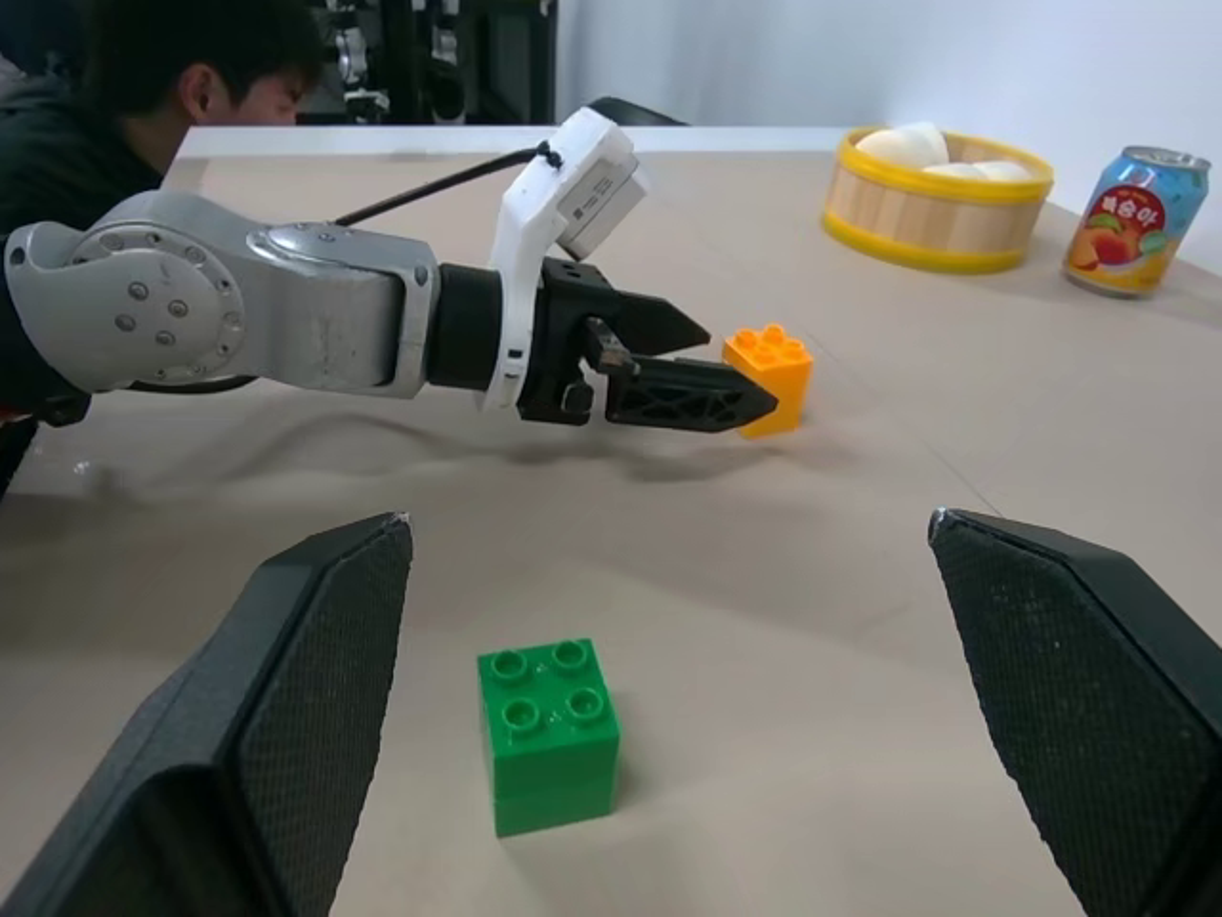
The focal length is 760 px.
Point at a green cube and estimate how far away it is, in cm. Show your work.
Location: (548, 711)
Endpoints: (539, 646), (563, 822)
Span in the image = √((563 - 539)² + (822 - 646)²) = 178 px
Real span ≈ 4.6 cm
Depth = focal length × real span / span in the image = 760 × 4.6 / 178 = 19.6 cm
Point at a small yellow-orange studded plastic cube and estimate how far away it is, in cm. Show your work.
Location: (770, 358)
Endpoints: (762, 331), (784, 432)
Span in the image = √((784 - 762)² + (432 - 331)²) = 103 px
Real span ≈ 5.0 cm
Depth = focal length × real span / span in the image = 760 × 5.0 / 103 = 36.9 cm
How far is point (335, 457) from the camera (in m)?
0.31
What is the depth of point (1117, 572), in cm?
7.5
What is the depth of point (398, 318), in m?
0.27
